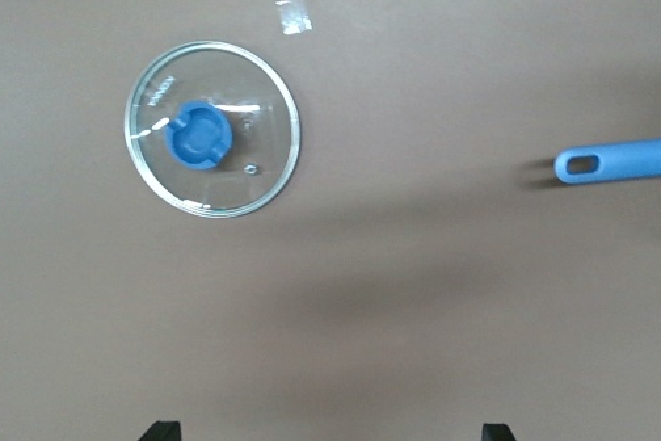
the knob at 198,137 observed depth	461 mm
width across the knob at 198,137	56 mm
